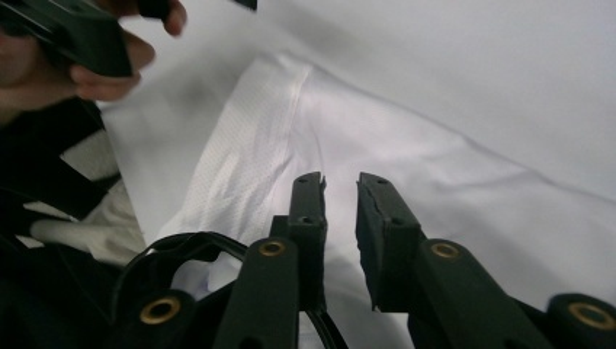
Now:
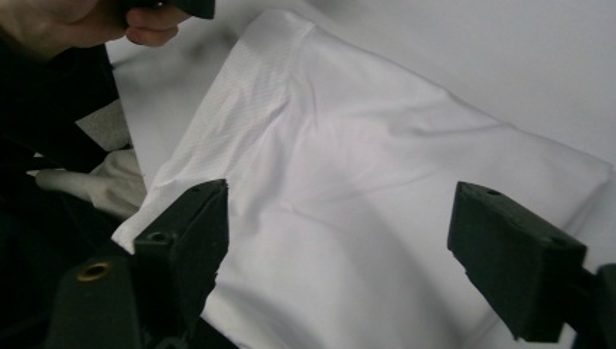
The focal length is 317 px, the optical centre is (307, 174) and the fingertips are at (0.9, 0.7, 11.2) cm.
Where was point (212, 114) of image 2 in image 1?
[213, 175]
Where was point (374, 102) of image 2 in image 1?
[385, 152]
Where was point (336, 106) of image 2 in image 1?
[344, 159]
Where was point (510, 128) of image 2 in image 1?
[538, 177]
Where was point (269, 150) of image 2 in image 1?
[278, 209]
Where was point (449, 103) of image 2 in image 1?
[469, 151]
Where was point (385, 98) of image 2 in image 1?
[398, 147]
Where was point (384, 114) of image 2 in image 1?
[398, 165]
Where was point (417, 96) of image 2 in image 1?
[433, 144]
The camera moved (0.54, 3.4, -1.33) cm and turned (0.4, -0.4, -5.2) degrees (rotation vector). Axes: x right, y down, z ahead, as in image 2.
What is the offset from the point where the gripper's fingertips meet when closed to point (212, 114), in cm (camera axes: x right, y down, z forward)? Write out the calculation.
Same point in image 1: (213, 175)
Lens distortion: small
With the camera's turn undone = (213, 175) rotated by (-0.4, 0.4, 5.2) degrees = (216, 169)
Shift in y = 169 - 114 = 55 px
Pixels from centre = 169 - 174 = -5 px
Depth = (focal length * move down - pixels from centre * move ahead) / shift = (317 * 3.4 - (-5) * (-1.33)) / 55 = (1077.8 - 6.65) / 55 = 1071.15 / 55 = 19.5 cm
Right of the camera = (x - centre x) * depth / focal length = (212 - 307) * 19.5 / 317 = -5.8 cm
Down from the camera = (y - centre y) * depth / focal length = (114 - 174) * 19.5 / 317 = -3.7 cm
From the fingertips = (right, down, depth) - fingertips = (-5.8, -3.7, 19.5) - (0.9, 0.7, 11.2) = (-6.7, -4.4, 8.3) cm
Between the fingers? no
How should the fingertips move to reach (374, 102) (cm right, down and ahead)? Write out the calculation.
Same point in image 1: (385, 152)
Lens distortion: small
With the camera's turn undone = (385, 152) rotated by (-0.4, 0.4, 5.2) degrees = (389, 161)
Shift in y = 161 - 102 = 59 px
Pixels from centre = 161 - 174 = -13 px
Depth = (focal length * move down - pixels from centre * move ahead) / shift = (317 * 3.4 - (-13) * (-1.33)) / 59 = (1077.8 - 17.29) / 59 = 1060.51 / 59 = 18.0 cm
Right of the camera = (x - centre x) * depth / focal length = (374 - 307) * 18.0 / 317 = 3.8 cm
Down from the camera = (y - centre y) * depth / focal length = (102 - 174) * 18.0 / 317 = -4.1 cm
From the fingertips = (right, down, depth) - fingertips = (3.8, -4.1, 18.0) - (0.9, 0.7, 11.2) = (2.9, -4.8, 6.8) cm
Between the fingers? no
